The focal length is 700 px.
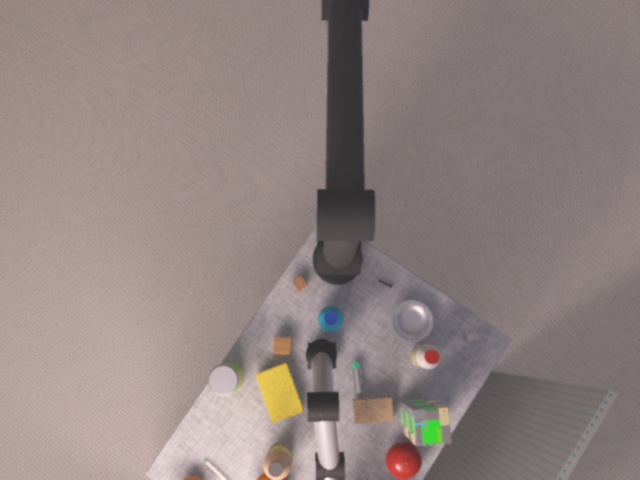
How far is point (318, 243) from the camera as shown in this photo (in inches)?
58.04

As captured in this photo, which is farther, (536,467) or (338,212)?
(536,467)

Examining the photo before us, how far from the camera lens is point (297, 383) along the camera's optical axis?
1.575m

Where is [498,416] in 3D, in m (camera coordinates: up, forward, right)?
(-0.524, 2.074, 0.530)

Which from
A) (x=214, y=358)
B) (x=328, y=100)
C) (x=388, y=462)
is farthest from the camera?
(x=214, y=358)

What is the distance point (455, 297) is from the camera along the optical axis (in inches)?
99.12

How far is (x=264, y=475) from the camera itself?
1.495m

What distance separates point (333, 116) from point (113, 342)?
158.3 cm

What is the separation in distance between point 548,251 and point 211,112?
1.344 metres

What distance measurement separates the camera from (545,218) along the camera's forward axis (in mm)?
2562

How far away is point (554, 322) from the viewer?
98.65 inches

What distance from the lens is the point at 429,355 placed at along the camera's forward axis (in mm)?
1442

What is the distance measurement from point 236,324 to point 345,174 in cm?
144.2

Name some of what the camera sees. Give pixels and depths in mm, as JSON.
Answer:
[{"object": "sponge", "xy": [279, 392], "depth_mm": 1533}]

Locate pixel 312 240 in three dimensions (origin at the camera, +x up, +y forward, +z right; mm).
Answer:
(-1, 1624, -17)

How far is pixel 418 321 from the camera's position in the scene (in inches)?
62.71

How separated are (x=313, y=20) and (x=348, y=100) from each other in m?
1.555

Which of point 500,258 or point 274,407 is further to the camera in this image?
point 500,258
